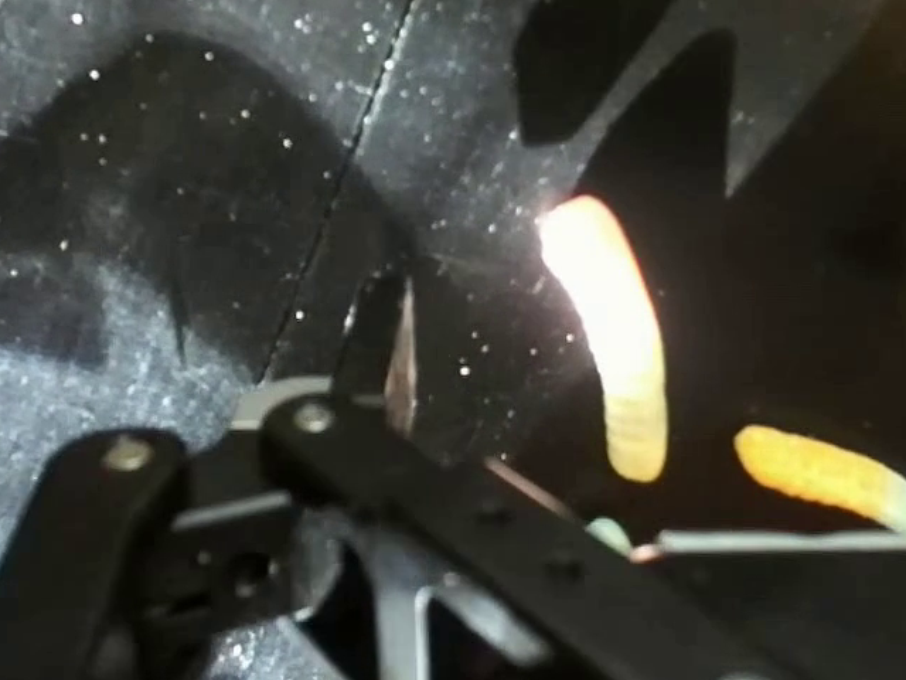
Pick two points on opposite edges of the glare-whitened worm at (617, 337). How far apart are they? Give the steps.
Actual span ~ 1.2 cm
Endpoints: (589, 347), (659, 324)
Apparent span = sqrt((659 - 589)**2 + (347 - 324)**2) = 74 px
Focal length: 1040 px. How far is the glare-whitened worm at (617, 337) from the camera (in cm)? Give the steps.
Depth = focal length * actual span / apparent span = 1040 * 1.2 / 74 = 16.9 cm
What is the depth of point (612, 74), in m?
0.16
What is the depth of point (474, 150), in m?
0.16
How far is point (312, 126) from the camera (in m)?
0.16
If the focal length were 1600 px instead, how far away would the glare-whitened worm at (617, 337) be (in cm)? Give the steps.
Depth = focal length * actual span / apparent span = 1600 * 1.2 / 74 = 25.9 cm
